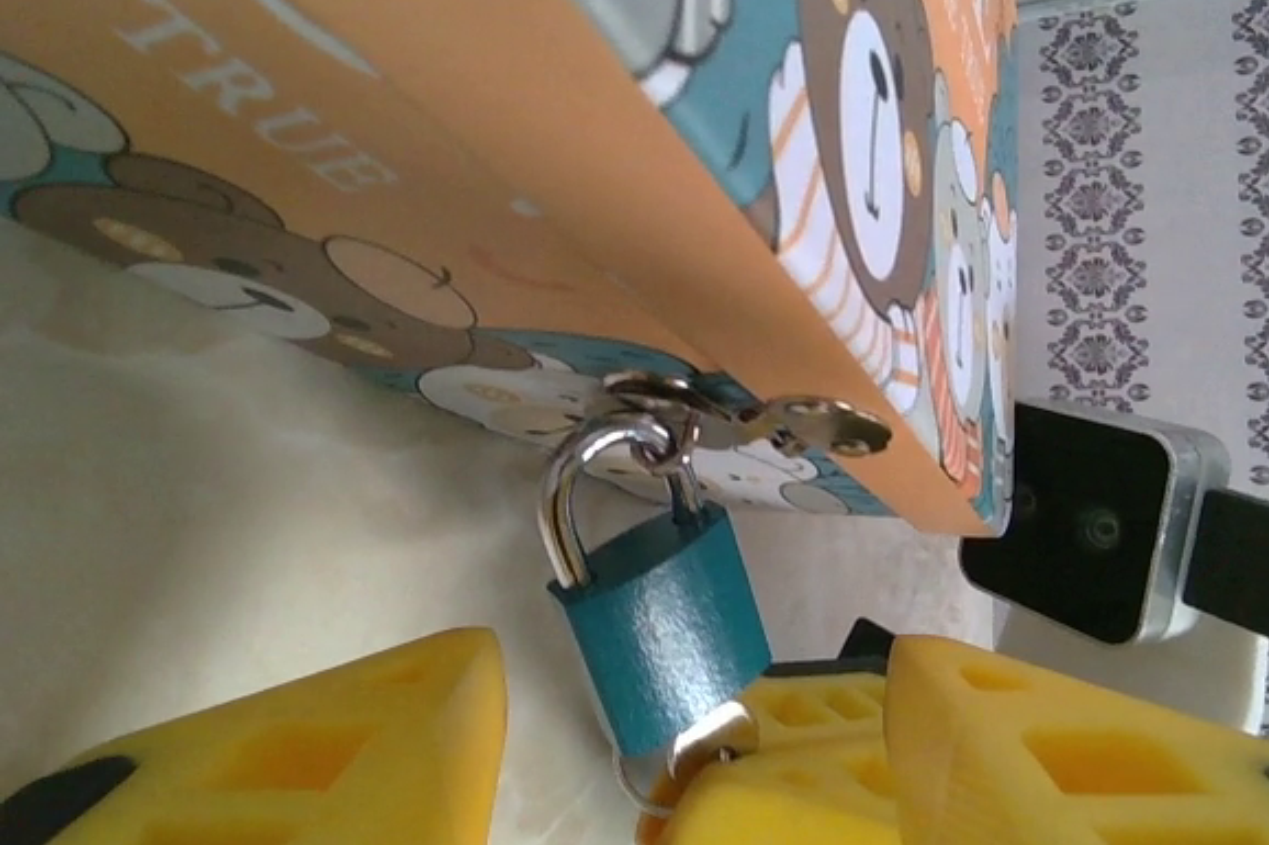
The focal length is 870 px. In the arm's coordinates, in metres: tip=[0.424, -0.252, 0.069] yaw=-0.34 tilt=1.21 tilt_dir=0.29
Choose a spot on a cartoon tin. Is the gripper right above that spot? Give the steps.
Cartoon tin: pixel (552, 181)
Where the gripper would land: (346, 635)
Error right in the image ≈ -0.042 m (measured parallel to the ground, though from here the point appears right of the landing spot)
Error up in the image ≈ 0.040 m
Image right, in the arm's axes = (cos(yaw), sin(yaw)) = (cos(-0.34), sin(-0.34)) = (0.943, -0.333)
Image up, in the arm's axes = (-sin(yaw), cos(yaw)) = (0.333, 0.943)
Move = error right × image right + error up × image up = -0.042 × (0.943, -0.333) + 0.040 × (0.333, 0.943) = (-0.026, 0.052) m
New position = tip + move = (0.424, -0.252) + (-0.026, 0.052) = (0.398, -0.200) m
Distance to move = √((-0.026)² + 0.052²) = 0.058 m
Lined up (within 0.02 m)? 0.058 ≥ 0.02, so no
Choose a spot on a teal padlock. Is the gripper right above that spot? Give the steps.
Teal padlock: pixel (661, 624)
Where the gripper would land: (346, 635)
Error right in the image ≈ 0.013 m
Error up in the image ≈ 0.002 m
Image right, in the arm's axes = (cos(yaw), sin(yaw)) = (cos(-0.34), sin(-0.34)) = (0.943, -0.333)
Image up, in the arm's axes = (-sin(yaw), cos(yaw)) = (0.333, 0.943)
Move = error right × image right + error up × image up = 0.013 × (0.943, -0.333) + 0.002 × (0.333, 0.943) = (0.013, -0.002) m
New position = tip + move = (0.424, -0.252) + (0.013, -0.002) = (0.437, -0.254) m
Distance to move = √(0.013² + (-0.002)²) = 0.013 m
Lined up (within 0.02 m)? 0.013 < 0.02, so yes
